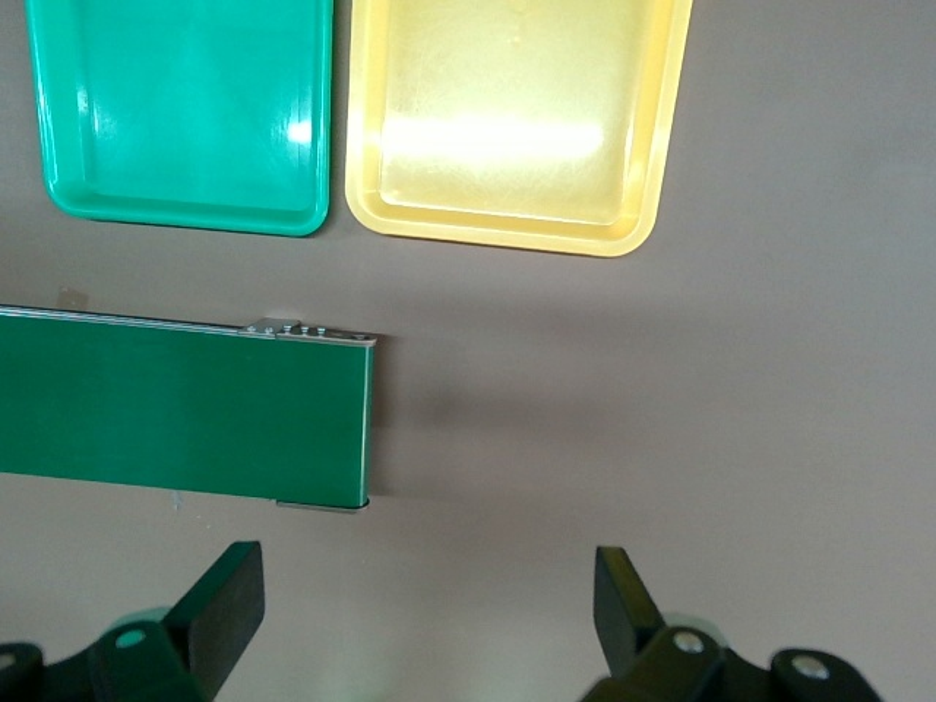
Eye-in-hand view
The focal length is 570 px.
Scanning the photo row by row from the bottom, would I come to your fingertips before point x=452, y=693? no
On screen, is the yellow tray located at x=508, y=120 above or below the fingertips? above
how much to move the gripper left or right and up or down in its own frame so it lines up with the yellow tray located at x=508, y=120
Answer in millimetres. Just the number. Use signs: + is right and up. (46, 222)
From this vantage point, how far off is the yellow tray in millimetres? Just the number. 489
